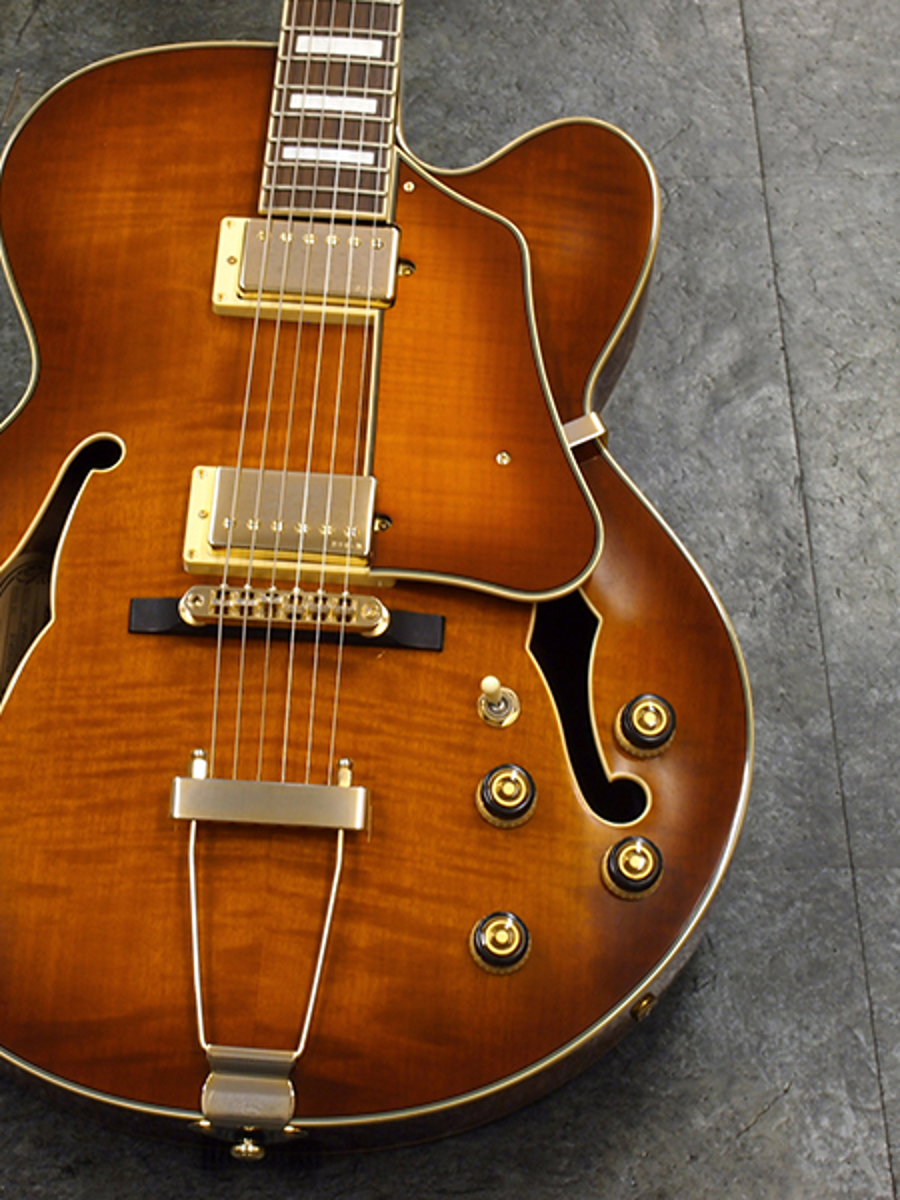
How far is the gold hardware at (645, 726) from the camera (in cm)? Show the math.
Opposite edges: (645, 694), (645, 758)
Actual span ≈ 2.7 cm
Span in the image = 758 − 694 = 64 px
Focal length ≈ 3780 px
Distance from the camera = focal length × actual span ÷ span in the image = 3780 × 2.7 ÷ 64 = 159.5 cm
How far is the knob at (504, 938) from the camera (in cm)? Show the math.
Opposite edges: (500, 911), (500, 972)
Actual span ≈ 2.5 cm
Span in the image = 972 − 911 = 61 px
Distance from the camera = focal length × actual span ÷ span in the image = 3780 × 2.5 ÷ 61 = 154.9 cm
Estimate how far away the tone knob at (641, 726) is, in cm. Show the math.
Opposite edges: (645, 694), (645, 758)
Actual span ≈ 2.7 cm
Span in the image = 758 − 694 = 64 px
Distance from the camera = focal length × actual span ÷ span in the image = 3780 × 2.7 ÷ 64 = 159.5 cm
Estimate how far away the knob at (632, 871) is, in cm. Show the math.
Opposite edges: (632, 836), (632, 899)
Actual span ≈ 2.6 cm
Span in the image = 899 − 836 = 63 px
Distance from the camera = focal length × actual span ÷ span in the image = 3780 × 2.6 ÷ 63 = 156.0 cm
